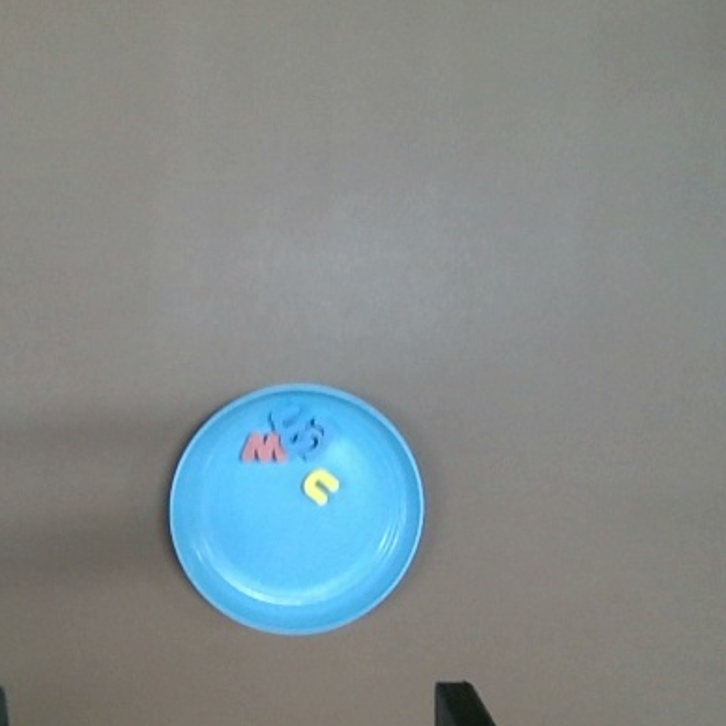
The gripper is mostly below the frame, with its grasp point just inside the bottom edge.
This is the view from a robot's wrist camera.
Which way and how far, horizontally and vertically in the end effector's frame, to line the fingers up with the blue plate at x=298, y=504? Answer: Right 1.4 inches and down 1.8 inches
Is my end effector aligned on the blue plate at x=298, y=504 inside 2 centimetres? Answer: No
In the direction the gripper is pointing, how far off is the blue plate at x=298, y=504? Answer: Approximately 16.3 inches
